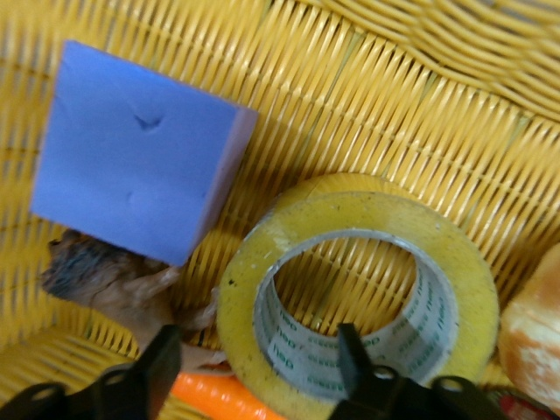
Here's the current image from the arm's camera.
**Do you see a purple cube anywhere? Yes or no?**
yes

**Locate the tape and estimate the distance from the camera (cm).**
(455, 289), 12.3 centimetres

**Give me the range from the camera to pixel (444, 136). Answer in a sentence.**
The distance from the camera to pixel (444, 136) is 15.9 centimetres.

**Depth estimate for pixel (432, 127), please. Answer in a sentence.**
The camera is separated from pixel (432, 127) by 15.9 centimetres.

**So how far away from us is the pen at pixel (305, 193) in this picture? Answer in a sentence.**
This image doesn't seem to have a pen in it.

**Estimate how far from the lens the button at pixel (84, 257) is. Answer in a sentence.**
I don't see a button.

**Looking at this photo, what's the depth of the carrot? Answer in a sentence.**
The photo places the carrot at a depth of 18.1 centimetres.

